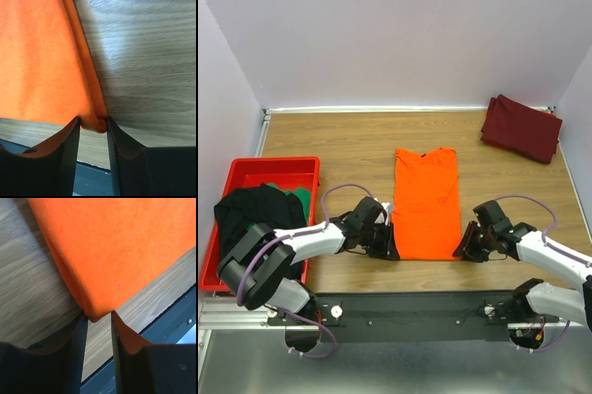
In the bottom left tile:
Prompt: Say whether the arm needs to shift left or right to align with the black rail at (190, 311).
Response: I'm going with right.

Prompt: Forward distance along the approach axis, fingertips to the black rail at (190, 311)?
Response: 9.4 centimetres or so.

